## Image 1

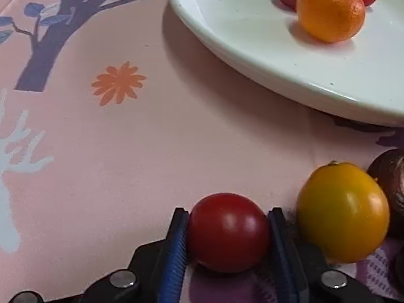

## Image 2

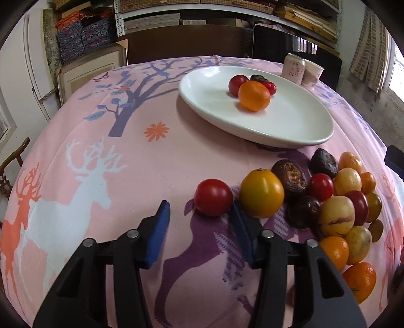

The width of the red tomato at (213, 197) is 29 mm.
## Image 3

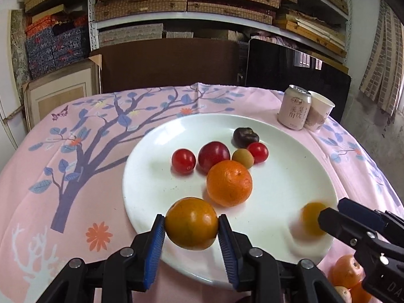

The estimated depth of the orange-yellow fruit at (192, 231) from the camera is 101 mm.
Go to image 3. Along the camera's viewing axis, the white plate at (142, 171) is 189 mm out.
